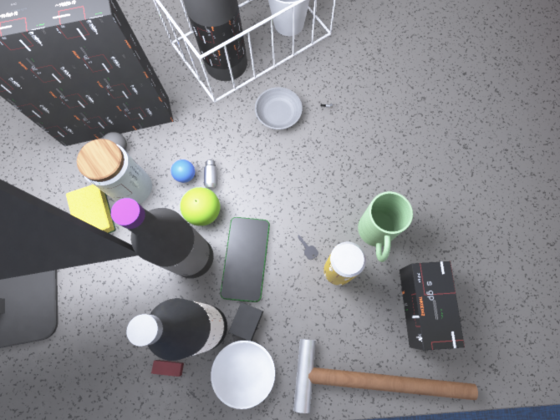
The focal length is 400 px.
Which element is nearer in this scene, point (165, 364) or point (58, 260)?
point (58, 260)

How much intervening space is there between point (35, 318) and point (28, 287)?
56 mm

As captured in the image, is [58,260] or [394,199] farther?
[394,199]

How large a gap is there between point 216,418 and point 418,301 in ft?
1.24

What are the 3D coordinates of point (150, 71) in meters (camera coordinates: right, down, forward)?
(-0.219, -0.237, 0.696)

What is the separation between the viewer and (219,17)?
65.9cm

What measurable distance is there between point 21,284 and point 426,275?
68.4 cm

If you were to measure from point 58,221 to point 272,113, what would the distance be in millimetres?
495

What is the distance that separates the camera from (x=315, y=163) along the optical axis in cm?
76.8

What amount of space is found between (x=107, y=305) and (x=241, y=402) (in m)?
0.28

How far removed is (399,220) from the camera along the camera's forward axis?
688 millimetres

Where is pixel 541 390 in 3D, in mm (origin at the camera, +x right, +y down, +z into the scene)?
(440, 304, 643)

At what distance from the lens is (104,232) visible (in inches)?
18.26

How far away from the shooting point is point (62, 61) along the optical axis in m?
0.58

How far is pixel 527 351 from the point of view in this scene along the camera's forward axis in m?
0.66

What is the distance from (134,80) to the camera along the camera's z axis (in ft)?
2.16

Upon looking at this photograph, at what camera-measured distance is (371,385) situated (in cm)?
63.2

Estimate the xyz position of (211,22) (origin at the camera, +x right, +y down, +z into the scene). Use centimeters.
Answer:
(-11.2, -30.9, 66.5)

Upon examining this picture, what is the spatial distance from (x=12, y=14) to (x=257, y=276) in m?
0.51

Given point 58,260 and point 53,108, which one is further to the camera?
point 53,108

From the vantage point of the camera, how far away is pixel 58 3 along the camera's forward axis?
0.53 meters
